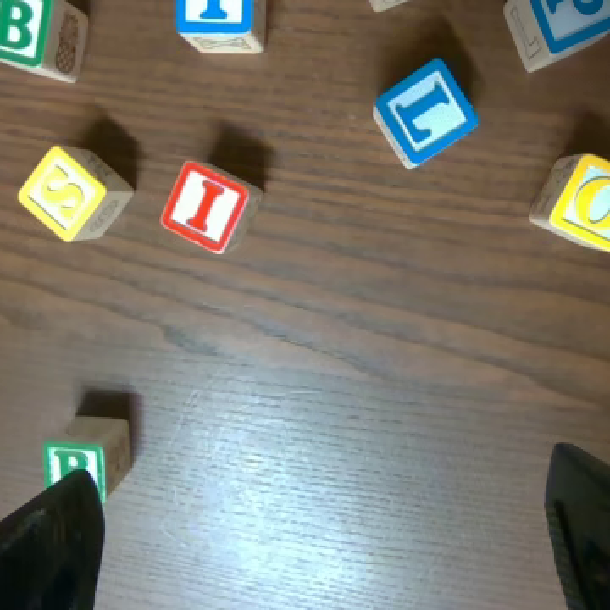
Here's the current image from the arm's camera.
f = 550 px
In image pixel coordinates, with x growing rightward, does the yellow-faced cube @ (592,197) have a larger x value than the blue-lettered cube @ (426,117)?
Options: no | yes
yes
A card covers exactly one half of the image, left or right. Which half must it be if the blue-lettered cube @ (426,117) is hidden?
Options: right | left
right
Would a robot that believes the yellow-faced cube @ (592,197) is further right than the red-lettered block @ (216,200) in this view be mistaken?
Options: yes | no
no
